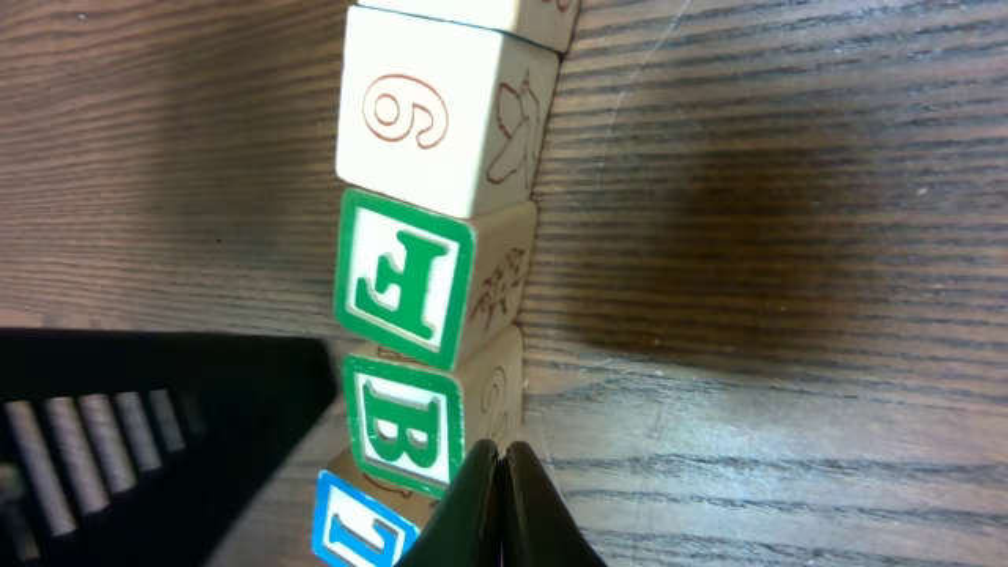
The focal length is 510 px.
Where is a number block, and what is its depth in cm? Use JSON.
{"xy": [446, 95], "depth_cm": 8.3}
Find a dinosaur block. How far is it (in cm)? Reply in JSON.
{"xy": [432, 266], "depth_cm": 9.3}
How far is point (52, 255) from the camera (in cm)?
21.0
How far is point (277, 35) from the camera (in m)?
0.132
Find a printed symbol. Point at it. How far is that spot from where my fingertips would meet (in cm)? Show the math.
Where the fingertips would meet: pixel (498, 468), depth: about 9.5 cm
Printed symbol: pixel (400, 96), depth: about 8.7 cm
Ahead = object depth - fingertip depth = 8.7 - 9.5 = -0.8 cm
Right of the fingertips: about -1.7 cm
Down from the fingertips: about -6.6 cm
Total distance = sqrt(ahead^2 + right^2 + down^2) = sqrt((-0.8)^2 + (-1.7)^2 + (-6.6)^2) = 6.9 cm
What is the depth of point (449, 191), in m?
0.088
